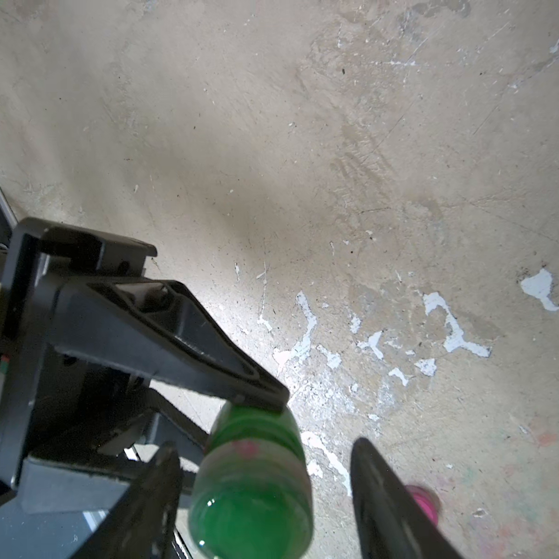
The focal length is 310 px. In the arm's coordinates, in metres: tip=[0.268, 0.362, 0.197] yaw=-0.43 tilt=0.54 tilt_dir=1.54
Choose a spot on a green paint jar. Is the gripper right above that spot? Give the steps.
Green paint jar: at (251, 499)
Going straight down, the gripper lands at: (265, 458)
Offset right in the image ≈ 0.000 m
Offset up in the image ≈ -0.002 m
Image right, in the arm's axes = (cos(yaw), sin(yaw)) = (cos(-0.43), sin(-0.43)) = (0.909, -0.417)
Image up, in the arm's axes = (-sin(yaw), cos(yaw)) = (0.417, 0.909)
Move = offset right × image right + offset up × image up = 0.000 × (0.909, -0.417) + (-0.002) × (0.417, 0.909) = (-0.001, -0.002) m
Target = tip + move = (0.268, 0.362) + (-0.001, -0.002) = (0.267, 0.360) m
Length of the move = √((-0.001)² + (-0.002)²) = 0.002 m
Lined up (within 0.02 m)? 0.002 < 0.02, so yes
